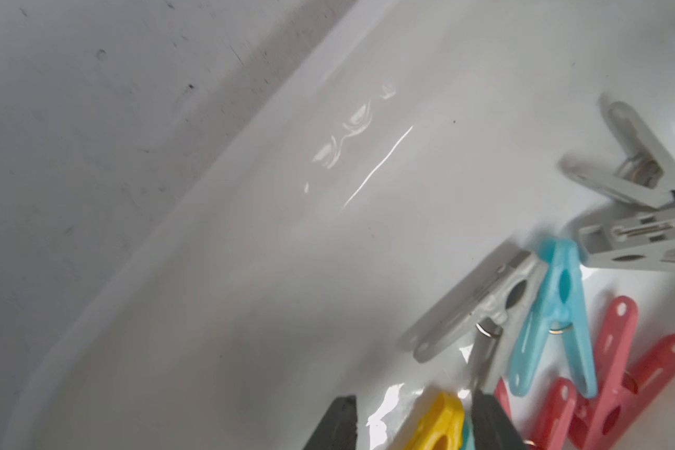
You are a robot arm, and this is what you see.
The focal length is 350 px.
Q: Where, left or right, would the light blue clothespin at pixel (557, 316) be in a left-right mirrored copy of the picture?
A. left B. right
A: A. left
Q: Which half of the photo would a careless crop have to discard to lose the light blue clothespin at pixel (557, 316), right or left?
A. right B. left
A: A. right
